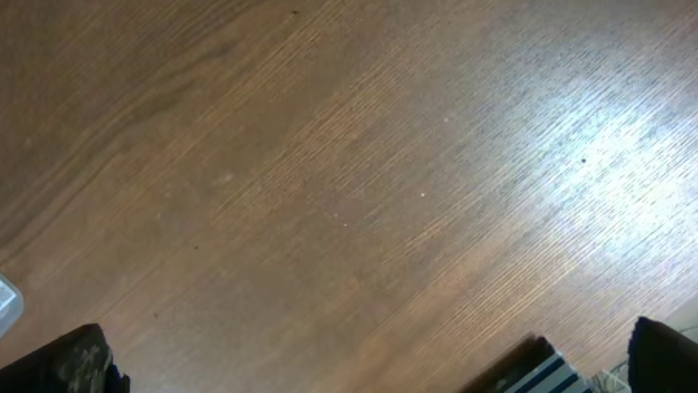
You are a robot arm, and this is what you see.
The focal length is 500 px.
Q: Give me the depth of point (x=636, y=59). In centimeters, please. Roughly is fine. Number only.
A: 34
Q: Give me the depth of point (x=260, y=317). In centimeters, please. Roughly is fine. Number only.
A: 38
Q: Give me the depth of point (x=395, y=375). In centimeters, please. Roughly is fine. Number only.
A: 40
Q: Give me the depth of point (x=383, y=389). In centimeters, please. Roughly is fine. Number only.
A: 41
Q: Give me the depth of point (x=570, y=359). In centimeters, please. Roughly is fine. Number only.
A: 41
